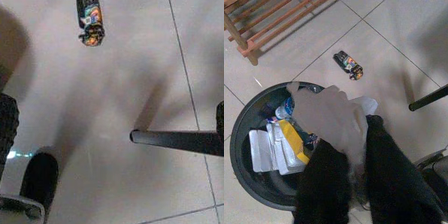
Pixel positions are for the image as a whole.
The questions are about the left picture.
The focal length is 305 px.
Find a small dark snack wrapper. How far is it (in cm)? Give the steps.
Location: (90, 16)
Edge pixels: (77, 19), (102, 16)
Size in the image = √((102 − 77)² + (19 − 16)²) = 25 px
Real size ≈ 5.6 cm
Depth = focal length × real size ÷ size in the image = 305 × 5.6 ÷ 25 = 68.3 cm
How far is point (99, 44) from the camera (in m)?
0.69
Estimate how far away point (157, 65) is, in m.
0.70
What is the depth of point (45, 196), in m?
0.61
